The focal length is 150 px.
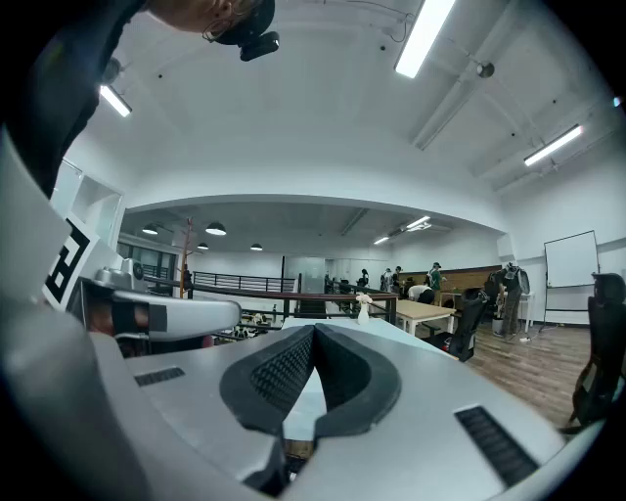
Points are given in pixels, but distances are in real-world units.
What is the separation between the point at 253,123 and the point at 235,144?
481 mm

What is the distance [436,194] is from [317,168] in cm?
187.4

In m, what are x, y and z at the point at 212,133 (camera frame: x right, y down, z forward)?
(-1.684, -1.977, 1.751)

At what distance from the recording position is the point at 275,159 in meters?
1.75

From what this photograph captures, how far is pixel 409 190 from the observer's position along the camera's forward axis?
1.81 metres

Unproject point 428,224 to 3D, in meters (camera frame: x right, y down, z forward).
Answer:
(3.471, -0.885, 3.837)

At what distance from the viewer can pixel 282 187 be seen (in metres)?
1.70

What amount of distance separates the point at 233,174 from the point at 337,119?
5.977ft

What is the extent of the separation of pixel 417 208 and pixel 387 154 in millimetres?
950

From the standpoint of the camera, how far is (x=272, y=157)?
1752 mm

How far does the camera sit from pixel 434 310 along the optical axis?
164.1 cm

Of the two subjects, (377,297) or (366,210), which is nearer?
(377,297)

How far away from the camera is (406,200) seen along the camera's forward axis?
1.77 meters

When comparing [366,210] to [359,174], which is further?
[366,210]

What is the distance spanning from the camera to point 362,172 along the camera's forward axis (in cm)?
179.7

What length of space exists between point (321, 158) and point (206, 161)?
169.3cm

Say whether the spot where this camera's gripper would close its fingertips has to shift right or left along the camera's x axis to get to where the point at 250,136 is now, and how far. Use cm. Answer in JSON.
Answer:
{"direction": "left", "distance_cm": 95.0}

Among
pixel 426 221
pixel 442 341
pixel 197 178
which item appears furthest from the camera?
pixel 426 221

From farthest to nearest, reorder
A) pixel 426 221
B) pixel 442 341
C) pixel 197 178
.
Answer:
pixel 426 221
pixel 197 178
pixel 442 341

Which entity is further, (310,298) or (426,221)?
(426,221)

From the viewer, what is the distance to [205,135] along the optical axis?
5.716 ft

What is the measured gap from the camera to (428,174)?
1888 millimetres

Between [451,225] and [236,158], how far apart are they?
19.529 ft

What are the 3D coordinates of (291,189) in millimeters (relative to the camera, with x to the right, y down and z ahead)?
(-279, -777, 1700)

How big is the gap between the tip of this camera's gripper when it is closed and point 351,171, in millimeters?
2089

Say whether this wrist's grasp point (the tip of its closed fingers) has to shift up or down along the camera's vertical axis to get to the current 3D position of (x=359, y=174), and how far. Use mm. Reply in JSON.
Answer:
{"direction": "up", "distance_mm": 1100}

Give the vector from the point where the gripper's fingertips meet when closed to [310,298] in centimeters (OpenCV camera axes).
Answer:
(-4.2, 44.7, 148.5)
